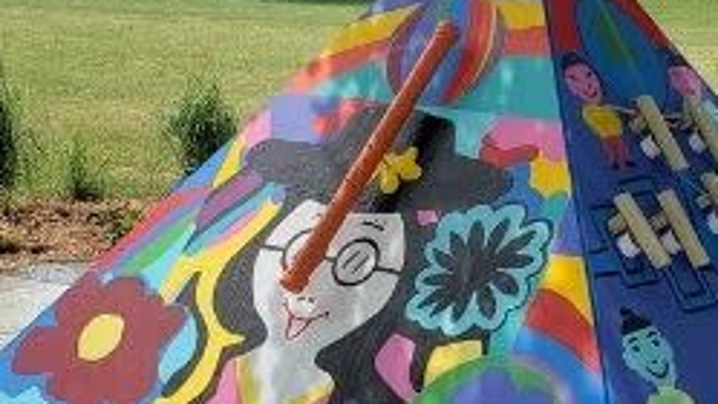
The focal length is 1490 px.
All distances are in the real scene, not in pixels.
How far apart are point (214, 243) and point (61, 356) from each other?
2.44 ft

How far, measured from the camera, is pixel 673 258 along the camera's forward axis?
5319 mm

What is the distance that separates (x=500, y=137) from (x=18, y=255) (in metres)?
4.85

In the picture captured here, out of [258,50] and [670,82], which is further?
[258,50]

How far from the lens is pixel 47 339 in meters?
6.05

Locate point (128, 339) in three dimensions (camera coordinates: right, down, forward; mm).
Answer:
(-872, 520, 5773)

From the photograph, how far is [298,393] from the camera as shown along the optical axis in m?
5.22

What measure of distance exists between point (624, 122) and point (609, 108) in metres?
0.08

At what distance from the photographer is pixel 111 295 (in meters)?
5.97

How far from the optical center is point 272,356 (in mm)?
5344

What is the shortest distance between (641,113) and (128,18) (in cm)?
2659

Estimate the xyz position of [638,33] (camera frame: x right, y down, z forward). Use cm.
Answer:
(113, -69, 596)

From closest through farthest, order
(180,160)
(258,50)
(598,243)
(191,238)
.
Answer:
(598,243)
(191,238)
(180,160)
(258,50)

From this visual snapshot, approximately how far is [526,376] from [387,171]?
3.45 feet

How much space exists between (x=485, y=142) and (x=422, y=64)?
394 mm

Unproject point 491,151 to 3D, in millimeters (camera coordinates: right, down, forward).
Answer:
(482, -183, 5379)

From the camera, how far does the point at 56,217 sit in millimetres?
10656

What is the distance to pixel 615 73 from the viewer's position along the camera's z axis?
567 cm

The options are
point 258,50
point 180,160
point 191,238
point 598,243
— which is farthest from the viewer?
point 258,50

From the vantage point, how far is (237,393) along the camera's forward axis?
535cm

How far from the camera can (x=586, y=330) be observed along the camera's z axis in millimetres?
4814

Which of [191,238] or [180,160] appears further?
[180,160]

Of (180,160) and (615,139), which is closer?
(615,139)
